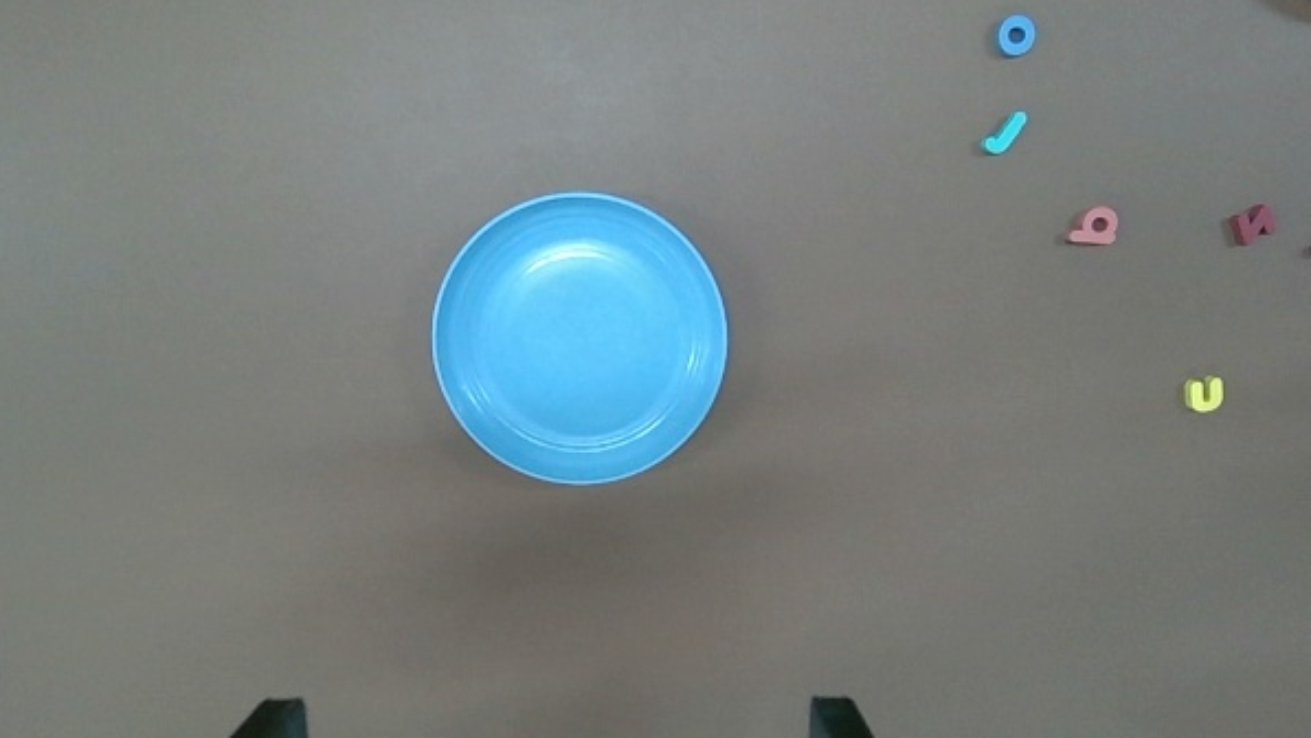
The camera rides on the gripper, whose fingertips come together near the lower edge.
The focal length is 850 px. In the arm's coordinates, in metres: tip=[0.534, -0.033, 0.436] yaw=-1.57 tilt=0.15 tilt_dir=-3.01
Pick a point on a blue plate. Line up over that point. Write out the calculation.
Blue plate: at (580, 312)
Spot straight below the gripper: (587, 339)
Offset right in the image ~ -0.004 m
Offset up in the image ~ 0.018 m
Image right, in the arm's axes = (cos(yaw), sin(yaw)) = (cos(-1.57), sin(-1.57)) = (0.001, -1.000)
Image up, in the arm's axes = (-sin(yaw), cos(yaw)) = (1.000, 0.001)
Move = offset right * image right + offset up * image up = -0.004 * (0.001, -1.000) + 0.018 * (1.000, 0.001) = (0.018, 0.004) m
Goal = tip + move = (0.534, -0.033) + (0.018, 0.004) = (0.552, -0.029) m
Length of the move = sqrt(0.018**2 + 0.004**2) = 0.018 m
Lined up before the move (within 0.02 m)? 0.018 < 0.02, so yes
